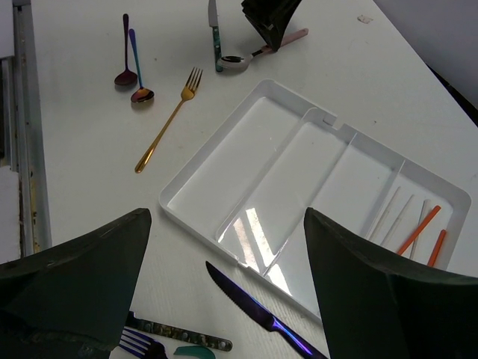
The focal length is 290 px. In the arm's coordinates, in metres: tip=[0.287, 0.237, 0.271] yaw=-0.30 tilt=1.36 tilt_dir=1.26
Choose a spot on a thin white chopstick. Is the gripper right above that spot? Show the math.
Thin white chopstick: pixel (392, 229)
Where the gripper would land: (223, 287)
Error right in the image ≈ 0.235 m
Error up in the image ≈ 0.078 m
Image right, in the arm's axes = (cos(yaw), sin(yaw)) = (cos(-0.30), sin(-0.30)) = (0.955, -0.296)
Image up, in the arm's axes = (-sin(yaw), cos(yaw)) = (0.296, 0.955)
Move = error right × image right + error up × image up = 0.235 × (0.955, -0.296) + 0.078 × (0.296, 0.955) = (0.248, 0.005) m
New position = tip + move = (0.287, 0.237) + (0.248, 0.005) = (0.535, 0.242) m
Length of the move = √(0.248² + 0.005²) = 0.248 m
Lined up (within 0.02 m)? 0.248 ≥ 0.02, so no
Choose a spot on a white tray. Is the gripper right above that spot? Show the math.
White tray: pixel (278, 160)
Where the gripper would land: (223, 287)
Error right in the image ≈ 0.078 m
Error up in the image ≈ 0.187 m
Image right, in the arm's axes = (cos(yaw), sin(yaw)) = (cos(-0.30), sin(-0.30)) = (0.955, -0.296)
Image up, in the arm's axes = (-sin(yaw), cos(yaw)) = (0.296, 0.955)
Move = error right × image right + error up × image up = 0.078 × (0.955, -0.296) + 0.187 × (0.296, 0.955) = (0.130, 0.155) m
New position = tip + move = (0.287, 0.237) + (0.130, 0.155) = (0.417, 0.392) m
Length of the move = √(0.130² + 0.155²) = 0.202 m
Lined up (within 0.02 m)? 0.202 ≥ 0.02, so no
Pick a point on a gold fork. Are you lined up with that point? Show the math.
Gold fork: pixel (188, 93)
Where the gripper would land: (223, 287)
Error right in the image ≈ -0.071 m
Error up in the image ≈ 0.317 m
Image right, in the arm's axes = (cos(yaw), sin(yaw)) = (cos(-0.30), sin(-0.30)) = (0.955, -0.296)
Image up, in the arm's axes = (-sin(yaw), cos(yaw)) = (0.296, 0.955)
Move = error right × image right + error up × image up = -0.071 × (0.955, -0.296) + 0.317 × (0.296, 0.955) = (0.026, 0.324) m
New position = tip + move = (0.287, 0.237) + (0.026, 0.324) = (0.313, 0.561) m
Length of the move = √(0.026² + 0.324²) = 0.325 m
Lined up (within 0.02 m)? 0.325 ≥ 0.02, so no
